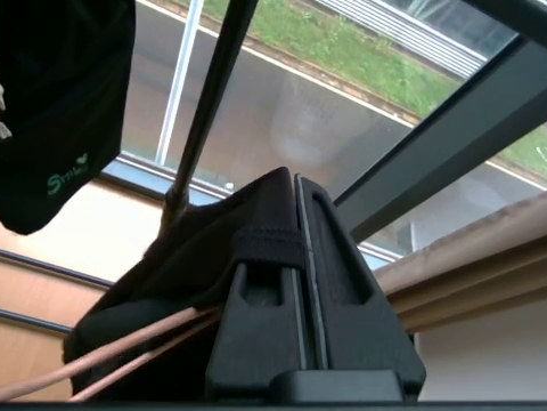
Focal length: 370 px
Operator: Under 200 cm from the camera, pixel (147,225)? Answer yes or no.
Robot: yes
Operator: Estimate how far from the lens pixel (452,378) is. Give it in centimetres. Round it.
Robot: 120 cm
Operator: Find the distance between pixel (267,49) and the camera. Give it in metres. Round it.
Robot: 0.92 m
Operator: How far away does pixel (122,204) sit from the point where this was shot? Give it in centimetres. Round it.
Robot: 129 cm
